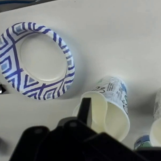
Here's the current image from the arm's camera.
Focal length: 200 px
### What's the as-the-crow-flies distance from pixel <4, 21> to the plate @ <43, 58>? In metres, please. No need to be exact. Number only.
0.10

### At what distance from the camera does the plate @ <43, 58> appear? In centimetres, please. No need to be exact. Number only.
40

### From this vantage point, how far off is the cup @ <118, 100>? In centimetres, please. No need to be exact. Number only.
28

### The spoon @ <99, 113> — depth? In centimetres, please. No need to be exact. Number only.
27

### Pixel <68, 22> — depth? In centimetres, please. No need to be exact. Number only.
36

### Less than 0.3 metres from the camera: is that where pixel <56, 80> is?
No.

